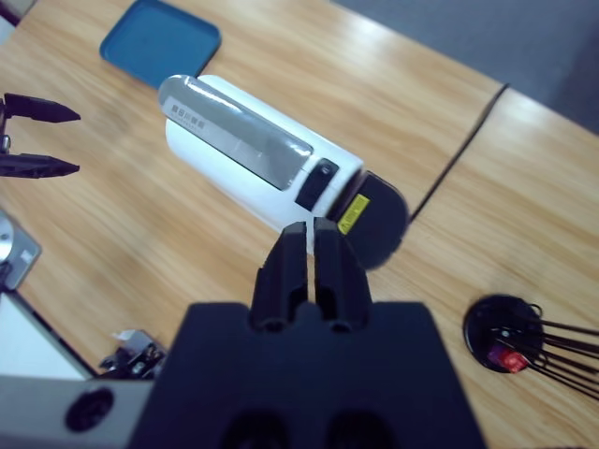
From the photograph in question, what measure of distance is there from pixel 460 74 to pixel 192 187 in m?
0.510

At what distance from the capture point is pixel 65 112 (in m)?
0.368

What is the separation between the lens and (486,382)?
40.3cm

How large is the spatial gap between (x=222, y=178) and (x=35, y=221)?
1.683ft

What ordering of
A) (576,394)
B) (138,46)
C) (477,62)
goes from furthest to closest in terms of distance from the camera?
1. (477,62)
2. (138,46)
3. (576,394)

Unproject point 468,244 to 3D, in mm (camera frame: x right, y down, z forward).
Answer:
(251, 10, 433)

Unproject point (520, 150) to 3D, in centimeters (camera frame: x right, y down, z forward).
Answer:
(34.4, -14.2, 44.4)

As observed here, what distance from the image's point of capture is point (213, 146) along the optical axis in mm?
268

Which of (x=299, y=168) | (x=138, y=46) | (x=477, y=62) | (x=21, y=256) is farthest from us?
(x=477, y=62)

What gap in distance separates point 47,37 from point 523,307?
1086 mm

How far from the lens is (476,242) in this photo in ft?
1.417

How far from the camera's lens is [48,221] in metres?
0.528

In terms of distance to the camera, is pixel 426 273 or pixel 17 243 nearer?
pixel 426 273

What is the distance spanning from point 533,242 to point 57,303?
0.817 meters

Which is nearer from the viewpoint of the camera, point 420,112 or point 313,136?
point 313,136

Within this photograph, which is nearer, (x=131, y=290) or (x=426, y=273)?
(x=426, y=273)

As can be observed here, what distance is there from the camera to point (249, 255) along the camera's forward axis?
47.2cm

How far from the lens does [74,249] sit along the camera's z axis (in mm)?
512

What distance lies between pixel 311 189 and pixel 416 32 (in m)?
1.493

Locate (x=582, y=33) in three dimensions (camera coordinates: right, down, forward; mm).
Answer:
(1286, -959, 1208)

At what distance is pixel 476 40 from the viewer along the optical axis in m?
1.258

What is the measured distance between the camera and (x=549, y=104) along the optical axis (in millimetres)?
1177

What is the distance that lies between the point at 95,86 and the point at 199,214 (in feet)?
1.210
